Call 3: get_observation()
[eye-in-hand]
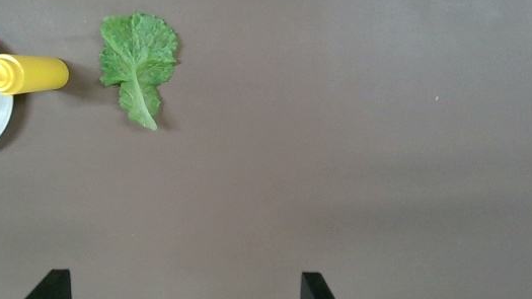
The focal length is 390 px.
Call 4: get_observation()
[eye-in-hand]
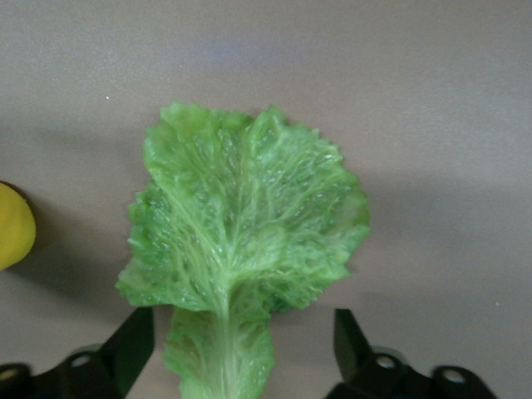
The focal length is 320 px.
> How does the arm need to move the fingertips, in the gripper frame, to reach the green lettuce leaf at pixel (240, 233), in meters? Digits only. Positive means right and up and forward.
(-0.002, 0.046, -0.006)
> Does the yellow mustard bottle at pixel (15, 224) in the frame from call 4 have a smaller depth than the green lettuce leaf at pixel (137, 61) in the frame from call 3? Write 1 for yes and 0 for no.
1
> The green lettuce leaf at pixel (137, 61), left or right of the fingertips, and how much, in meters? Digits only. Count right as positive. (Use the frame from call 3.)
-0.097
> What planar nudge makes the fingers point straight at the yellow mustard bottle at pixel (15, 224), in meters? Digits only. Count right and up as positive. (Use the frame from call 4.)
(-0.111, 0.049)
